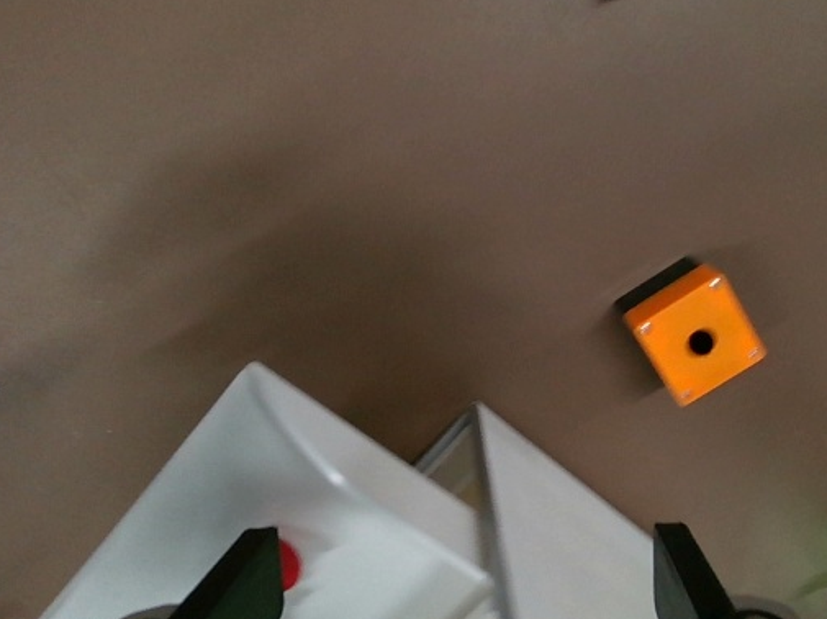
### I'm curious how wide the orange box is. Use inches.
3.0

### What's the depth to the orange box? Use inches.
18.0

